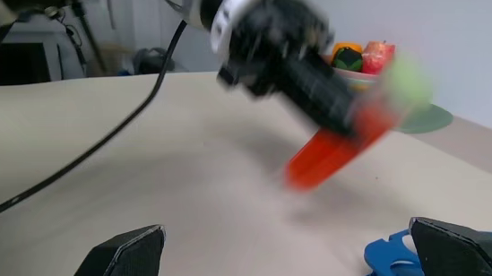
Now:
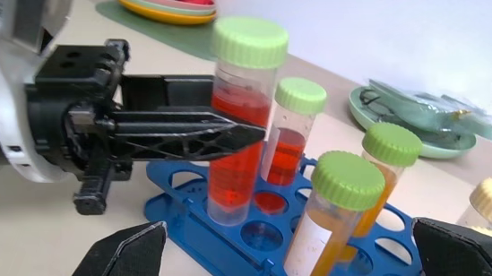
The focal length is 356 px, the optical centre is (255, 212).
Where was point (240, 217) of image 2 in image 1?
out of view
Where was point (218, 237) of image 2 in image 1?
out of view
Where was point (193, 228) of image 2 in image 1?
out of view
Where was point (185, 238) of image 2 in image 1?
out of view
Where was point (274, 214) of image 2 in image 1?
out of view
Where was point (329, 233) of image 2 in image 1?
out of view
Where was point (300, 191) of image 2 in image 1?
out of view
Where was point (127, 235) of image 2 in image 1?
on the gripper
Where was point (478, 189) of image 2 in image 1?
out of view
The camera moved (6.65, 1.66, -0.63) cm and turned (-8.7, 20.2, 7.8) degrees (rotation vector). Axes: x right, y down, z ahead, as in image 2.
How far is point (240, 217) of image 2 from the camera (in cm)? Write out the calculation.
Match in image 1: out of view, so can't triangulate
Depth ≈ 23.2 cm
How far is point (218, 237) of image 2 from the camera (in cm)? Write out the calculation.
Match in image 1: out of view, so can't triangulate
Depth ≈ 23.4 cm
